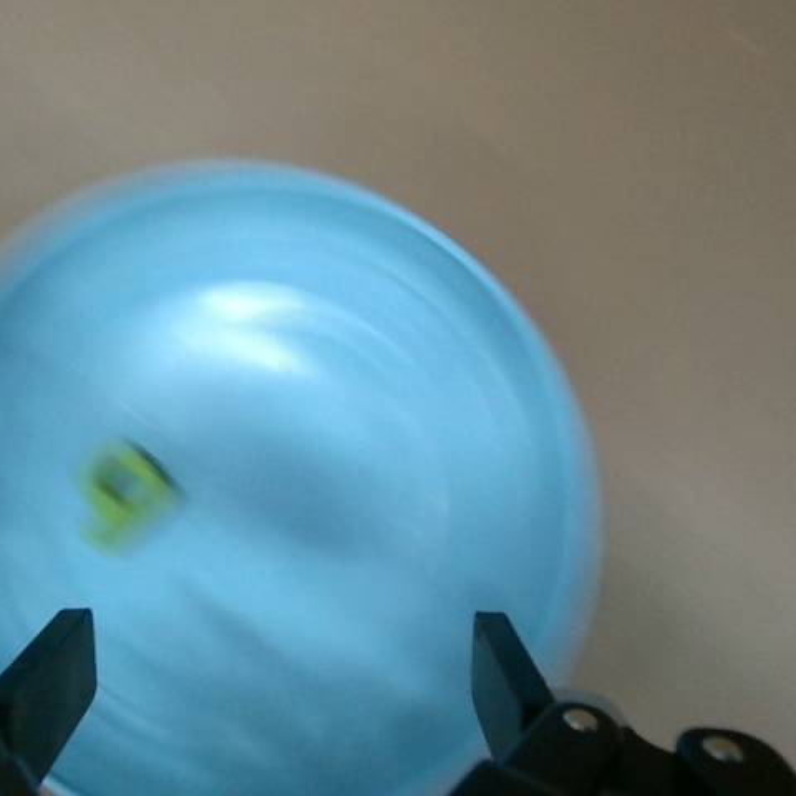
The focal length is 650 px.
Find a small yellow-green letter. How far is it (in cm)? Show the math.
Position in the image: (128, 491)
Edges: (91, 464), (145, 525)
Apparent size = √((145 - 91)² + (525 - 464)²) = 81 px
Real size ≈ 2.6 cm
Distance = focal length · real size / apparent size = 650 · 2.6 / 81 = 20.9 cm
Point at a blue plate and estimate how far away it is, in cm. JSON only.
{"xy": [287, 317], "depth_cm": 19.9}
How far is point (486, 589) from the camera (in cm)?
19.8
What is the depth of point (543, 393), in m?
0.184
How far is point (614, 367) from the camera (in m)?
0.204
